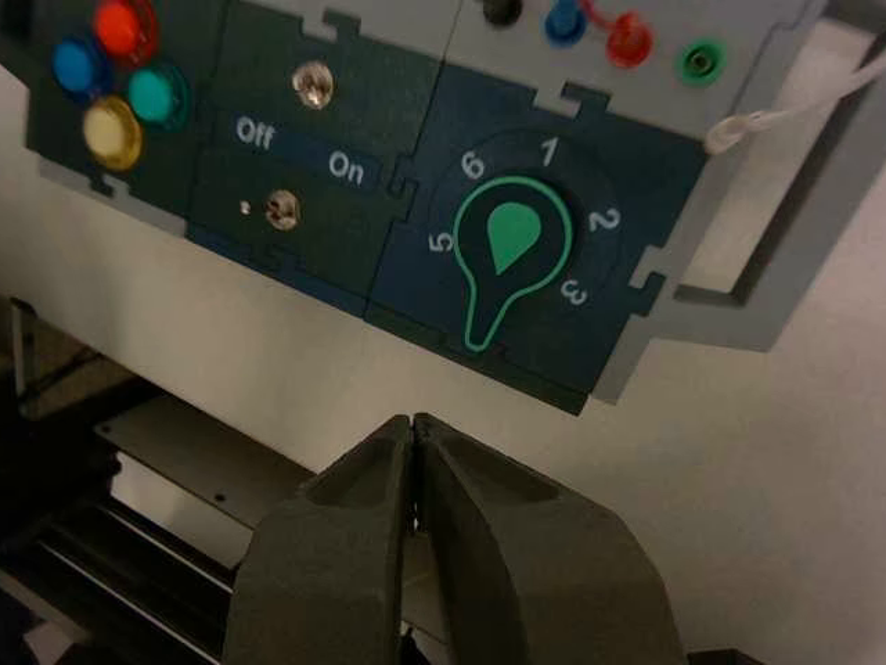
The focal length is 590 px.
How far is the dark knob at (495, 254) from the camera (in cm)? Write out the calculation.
True span ≈ 3.8 cm
Endpoints: (456, 216), (534, 291)
Span in pixels = √((534 - 456)² + (291 - 216)²) = 108 px
Distance from the camera = focal length · true span / span in pixels = 590 · 3.8 / 108 = 20.8 cm
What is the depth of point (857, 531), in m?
0.287
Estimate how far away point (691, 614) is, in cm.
32.9
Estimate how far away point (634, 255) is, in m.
0.211
